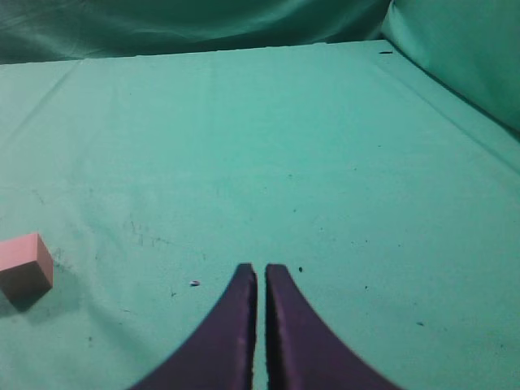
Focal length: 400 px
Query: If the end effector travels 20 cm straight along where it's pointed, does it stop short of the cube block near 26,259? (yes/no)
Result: no
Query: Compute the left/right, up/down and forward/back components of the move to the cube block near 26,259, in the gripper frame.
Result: left: 16.0 cm, down: 9.4 cm and forward: 13.9 cm
